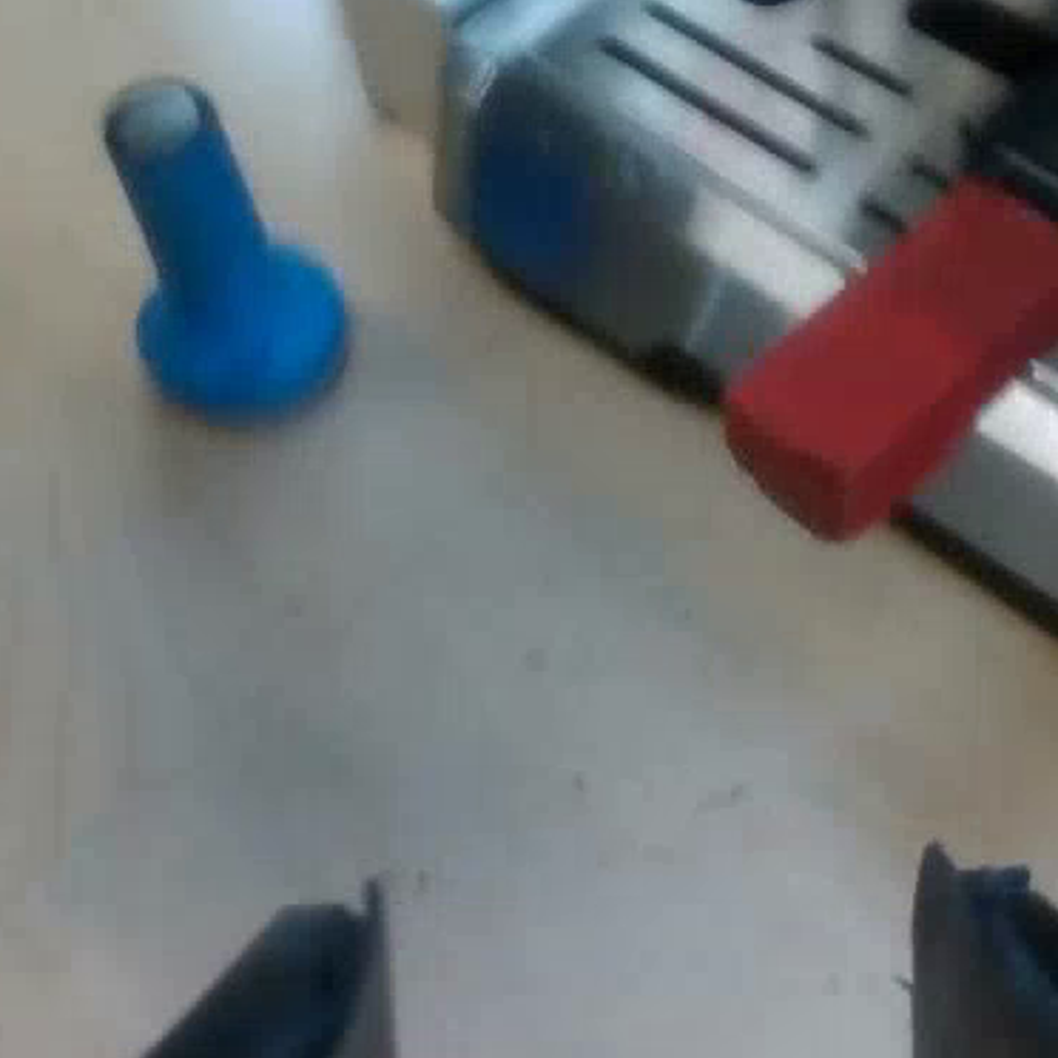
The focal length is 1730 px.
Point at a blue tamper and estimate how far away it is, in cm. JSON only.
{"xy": [220, 277], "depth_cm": 40.1}
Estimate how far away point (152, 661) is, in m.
0.378
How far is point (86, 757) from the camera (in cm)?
36.6
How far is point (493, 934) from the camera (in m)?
0.335
